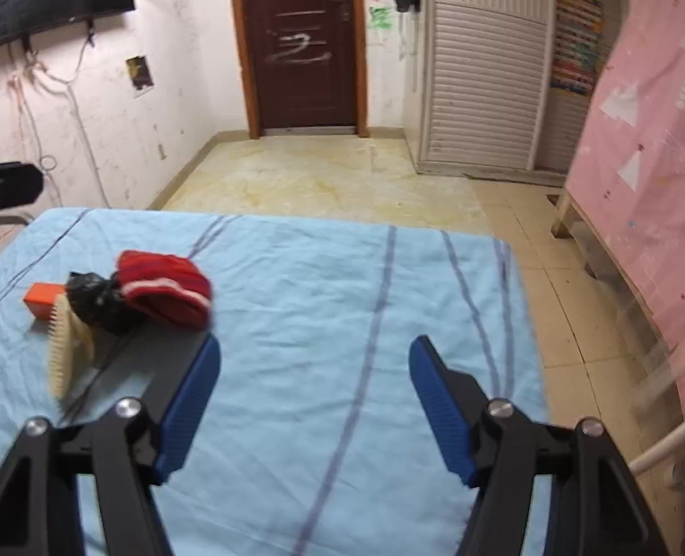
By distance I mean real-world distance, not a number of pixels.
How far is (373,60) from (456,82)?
74.8cm

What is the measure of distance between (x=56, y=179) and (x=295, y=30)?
1837 mm

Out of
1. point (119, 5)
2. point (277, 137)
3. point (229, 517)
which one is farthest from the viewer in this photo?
point (277, 137)

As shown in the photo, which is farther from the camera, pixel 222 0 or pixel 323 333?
pixel 222 0

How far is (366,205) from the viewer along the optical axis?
1696 millimetres

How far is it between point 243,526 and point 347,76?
8.257 ft

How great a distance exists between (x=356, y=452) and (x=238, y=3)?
2541mm

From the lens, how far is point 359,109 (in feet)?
7.362

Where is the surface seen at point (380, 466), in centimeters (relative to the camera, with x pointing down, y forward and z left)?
(9.7, 15.6, -2.1)

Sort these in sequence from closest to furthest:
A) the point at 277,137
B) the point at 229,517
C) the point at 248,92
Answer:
1. the point at 229,517
2. the point at 248,92
3. the point at 277,137

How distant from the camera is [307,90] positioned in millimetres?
2201

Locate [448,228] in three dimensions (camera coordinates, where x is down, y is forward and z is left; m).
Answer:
(-0.230, 1.556, -0.503)

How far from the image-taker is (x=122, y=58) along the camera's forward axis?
3.718 feet

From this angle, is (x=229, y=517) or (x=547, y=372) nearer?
(x=229, y=517)

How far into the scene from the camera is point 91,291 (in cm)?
18.1

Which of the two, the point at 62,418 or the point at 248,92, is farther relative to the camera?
the point at 248,92

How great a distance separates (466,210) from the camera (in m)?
1.666

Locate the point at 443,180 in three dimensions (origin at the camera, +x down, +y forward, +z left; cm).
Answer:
(-56.6, 189.3, -60.3)

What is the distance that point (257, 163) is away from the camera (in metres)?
2.088

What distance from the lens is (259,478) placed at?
14.8 centimetres

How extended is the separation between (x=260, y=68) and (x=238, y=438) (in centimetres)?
253.5

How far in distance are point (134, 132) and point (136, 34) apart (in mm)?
555

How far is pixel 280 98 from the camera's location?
2.244 meters
